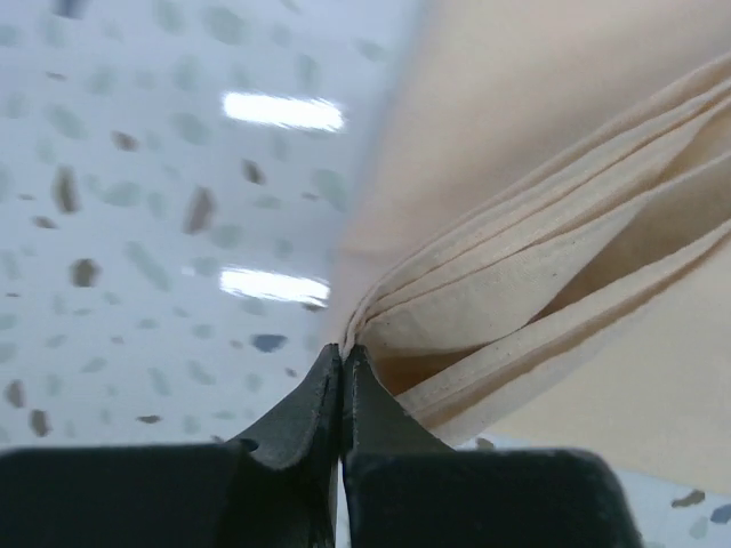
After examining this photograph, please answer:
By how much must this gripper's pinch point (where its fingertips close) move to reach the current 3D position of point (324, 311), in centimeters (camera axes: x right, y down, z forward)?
(-1.7, -0.7, 9.0)

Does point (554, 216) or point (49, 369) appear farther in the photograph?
point (49, 369)

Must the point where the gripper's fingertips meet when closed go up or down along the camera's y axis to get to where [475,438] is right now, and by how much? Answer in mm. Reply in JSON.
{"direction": "down", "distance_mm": 67}

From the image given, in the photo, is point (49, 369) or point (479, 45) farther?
point (49, 369)

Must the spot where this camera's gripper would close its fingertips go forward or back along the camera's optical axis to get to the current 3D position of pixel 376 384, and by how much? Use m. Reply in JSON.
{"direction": "back", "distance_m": 0.043}

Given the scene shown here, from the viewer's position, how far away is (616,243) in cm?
21.0

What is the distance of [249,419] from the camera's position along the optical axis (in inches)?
10.35

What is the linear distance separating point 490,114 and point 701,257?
4.86 inches

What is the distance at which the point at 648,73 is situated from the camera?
0.194m

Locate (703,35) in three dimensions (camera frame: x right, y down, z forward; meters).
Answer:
(0.140, -0.102, 0.187)

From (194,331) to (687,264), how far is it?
10.15 inches

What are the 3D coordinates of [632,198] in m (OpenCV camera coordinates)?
(0.120, -0.037, 0.204)

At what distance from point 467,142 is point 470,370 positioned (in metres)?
0.104

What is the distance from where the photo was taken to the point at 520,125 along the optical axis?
0.668ft

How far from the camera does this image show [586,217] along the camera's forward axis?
0.205 metres

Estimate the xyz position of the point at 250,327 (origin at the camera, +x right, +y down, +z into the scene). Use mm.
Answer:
(-67, 27, 245)

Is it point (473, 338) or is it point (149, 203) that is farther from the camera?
point (149, 203)

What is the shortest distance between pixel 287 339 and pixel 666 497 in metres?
0.232

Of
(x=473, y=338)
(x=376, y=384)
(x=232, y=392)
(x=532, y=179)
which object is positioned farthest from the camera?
(x=232, y=392)

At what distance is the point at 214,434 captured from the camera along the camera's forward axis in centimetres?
26.9

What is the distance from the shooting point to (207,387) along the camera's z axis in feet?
0.851

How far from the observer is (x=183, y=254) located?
237 mm

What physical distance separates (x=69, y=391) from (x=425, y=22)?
28.8 centimetres

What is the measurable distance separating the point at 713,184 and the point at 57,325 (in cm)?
35.1

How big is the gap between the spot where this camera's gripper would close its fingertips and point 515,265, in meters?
0.085

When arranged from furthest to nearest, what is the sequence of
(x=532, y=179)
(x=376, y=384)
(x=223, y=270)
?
(x=223, y=270), (x=532, y=179), (x=376, y=384)

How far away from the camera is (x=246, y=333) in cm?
24.7
